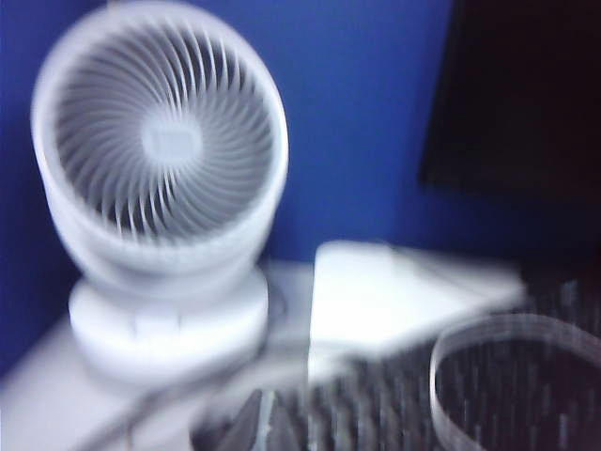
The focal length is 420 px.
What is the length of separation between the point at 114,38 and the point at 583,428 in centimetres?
43.7

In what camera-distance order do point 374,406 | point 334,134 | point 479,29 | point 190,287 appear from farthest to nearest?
point 334,134 → point 190,287 → point 479,29 → point 374,406

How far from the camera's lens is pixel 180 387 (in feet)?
1.208

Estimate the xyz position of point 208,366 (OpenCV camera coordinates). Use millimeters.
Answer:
(-90, 127, 387)

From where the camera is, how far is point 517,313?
1.358 ft

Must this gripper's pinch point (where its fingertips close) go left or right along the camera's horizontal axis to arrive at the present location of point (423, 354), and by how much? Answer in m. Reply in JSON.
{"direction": "right", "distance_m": 0.104}

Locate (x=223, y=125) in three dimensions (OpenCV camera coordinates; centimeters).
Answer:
(-7.0, -8.4, 35.3)

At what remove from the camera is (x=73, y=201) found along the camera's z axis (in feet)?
1.075

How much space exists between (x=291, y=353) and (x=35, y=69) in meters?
0.341

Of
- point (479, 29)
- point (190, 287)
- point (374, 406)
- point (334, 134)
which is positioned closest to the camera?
point (374, 406)

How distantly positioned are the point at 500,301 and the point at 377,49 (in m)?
0.317

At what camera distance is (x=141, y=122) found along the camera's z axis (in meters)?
0.345

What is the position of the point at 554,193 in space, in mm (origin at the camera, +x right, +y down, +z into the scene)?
(243, -33, 424)

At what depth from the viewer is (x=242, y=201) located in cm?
36.5

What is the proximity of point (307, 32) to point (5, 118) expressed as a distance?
31.3 cm

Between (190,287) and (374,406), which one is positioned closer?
(374,406)

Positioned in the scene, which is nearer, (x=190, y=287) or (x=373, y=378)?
(x=373, y=378)

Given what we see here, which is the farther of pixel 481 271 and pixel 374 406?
pixel 481 271

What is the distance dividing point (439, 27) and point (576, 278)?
0.350 m

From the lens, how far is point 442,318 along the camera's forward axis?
447 millimetres

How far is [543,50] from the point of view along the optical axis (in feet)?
1.208

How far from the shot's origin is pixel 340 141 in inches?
21.08

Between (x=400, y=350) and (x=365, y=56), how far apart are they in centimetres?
32.4

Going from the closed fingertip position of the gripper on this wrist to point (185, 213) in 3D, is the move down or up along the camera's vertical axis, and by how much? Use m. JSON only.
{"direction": "up", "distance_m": 0.049}

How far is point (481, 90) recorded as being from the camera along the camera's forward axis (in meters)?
0.387

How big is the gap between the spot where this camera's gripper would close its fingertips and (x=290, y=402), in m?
0.220

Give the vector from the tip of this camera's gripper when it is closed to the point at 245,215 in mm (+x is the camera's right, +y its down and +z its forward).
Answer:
(-45, -47, 271)
